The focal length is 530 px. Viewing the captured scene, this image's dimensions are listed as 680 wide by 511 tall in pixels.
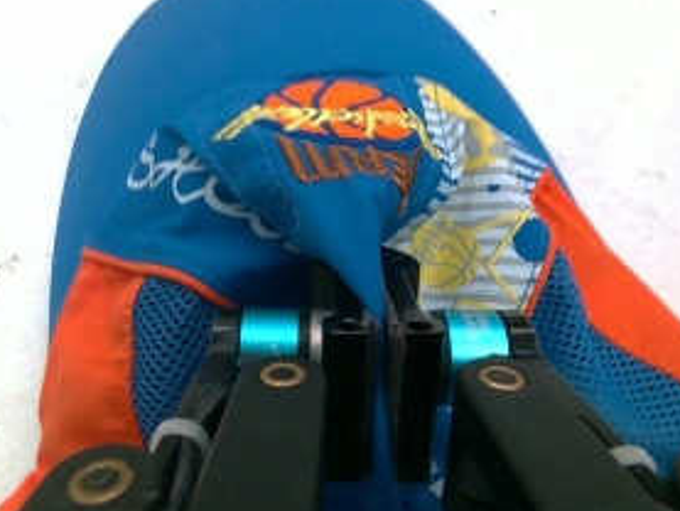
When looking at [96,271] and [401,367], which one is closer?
[401,367]

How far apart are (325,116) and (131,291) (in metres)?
0.050

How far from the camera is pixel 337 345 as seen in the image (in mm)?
85

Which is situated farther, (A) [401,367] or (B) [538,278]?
(B) [538,278]

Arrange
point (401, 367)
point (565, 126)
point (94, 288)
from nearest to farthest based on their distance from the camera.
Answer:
point (401, 367)
point (94, 288)
point (565, 126)

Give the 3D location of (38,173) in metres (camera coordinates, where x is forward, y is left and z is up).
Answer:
(0.169, 0.099, 0.027)

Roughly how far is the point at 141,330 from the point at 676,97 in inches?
7.40

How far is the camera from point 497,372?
0.249 ft

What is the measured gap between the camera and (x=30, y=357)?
142 millimetres

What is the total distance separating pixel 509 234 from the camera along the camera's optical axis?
0.365 feet

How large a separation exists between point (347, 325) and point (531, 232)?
4.7 centimetres

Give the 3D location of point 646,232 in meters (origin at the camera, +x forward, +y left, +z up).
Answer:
(0.164, -0.091, 0.007)

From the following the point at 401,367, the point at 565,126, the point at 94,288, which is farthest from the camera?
the point at 565,126

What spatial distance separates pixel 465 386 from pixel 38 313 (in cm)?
12.8

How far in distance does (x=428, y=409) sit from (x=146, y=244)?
61mm

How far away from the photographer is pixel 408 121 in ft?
0.341

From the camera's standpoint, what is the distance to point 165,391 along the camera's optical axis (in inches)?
3.82

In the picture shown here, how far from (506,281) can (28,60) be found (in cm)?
18.6

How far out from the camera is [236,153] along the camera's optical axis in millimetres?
96

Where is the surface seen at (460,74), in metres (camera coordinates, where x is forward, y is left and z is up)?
(0.171, -0.037, 0.057)

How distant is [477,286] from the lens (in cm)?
11.2

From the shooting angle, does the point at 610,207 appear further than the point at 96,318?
Yes

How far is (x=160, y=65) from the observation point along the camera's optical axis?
0.532 feet
